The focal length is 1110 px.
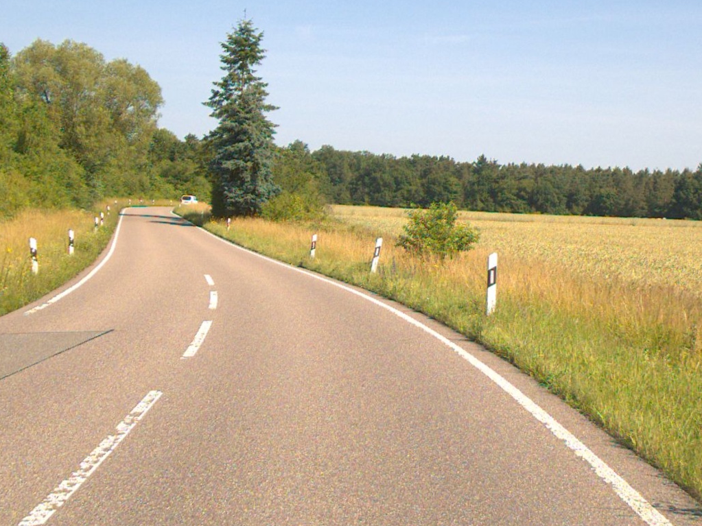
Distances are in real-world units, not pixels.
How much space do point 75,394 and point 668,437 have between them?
513 cm

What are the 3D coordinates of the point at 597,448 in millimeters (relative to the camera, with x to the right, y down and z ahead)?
(1614, 1155, 7232)

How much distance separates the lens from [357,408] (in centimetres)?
883

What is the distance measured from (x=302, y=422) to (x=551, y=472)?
226cm

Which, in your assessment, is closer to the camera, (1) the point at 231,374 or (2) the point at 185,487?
(2) the point at 185,487

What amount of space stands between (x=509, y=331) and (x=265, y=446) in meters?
6.27

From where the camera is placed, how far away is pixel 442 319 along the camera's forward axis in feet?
52.3

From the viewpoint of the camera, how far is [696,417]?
7964mm

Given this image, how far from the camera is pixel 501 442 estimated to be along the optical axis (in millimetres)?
7430

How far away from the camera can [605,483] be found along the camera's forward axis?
6386 mm

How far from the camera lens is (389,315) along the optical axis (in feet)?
55.1

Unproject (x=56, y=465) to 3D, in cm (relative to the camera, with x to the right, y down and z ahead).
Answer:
(-181, 119, 702)

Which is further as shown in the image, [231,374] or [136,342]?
[136,342]

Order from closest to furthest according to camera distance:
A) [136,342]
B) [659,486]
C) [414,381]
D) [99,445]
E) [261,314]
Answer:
[659,486]
[99,445]
[414,381]
[136,342]
[261,314]

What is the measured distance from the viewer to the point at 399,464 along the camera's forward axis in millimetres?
6950

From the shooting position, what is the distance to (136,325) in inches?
610

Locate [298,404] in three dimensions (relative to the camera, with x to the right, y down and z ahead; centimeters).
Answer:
(-42, 109, 907)

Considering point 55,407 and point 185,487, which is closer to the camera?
point 185,487

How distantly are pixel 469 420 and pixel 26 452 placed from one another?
10.2ft

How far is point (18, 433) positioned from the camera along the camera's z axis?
7.96m

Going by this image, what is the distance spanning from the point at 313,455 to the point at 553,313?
8392mm

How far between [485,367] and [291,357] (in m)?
2.17

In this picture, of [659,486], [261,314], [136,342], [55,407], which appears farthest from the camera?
[261,314]
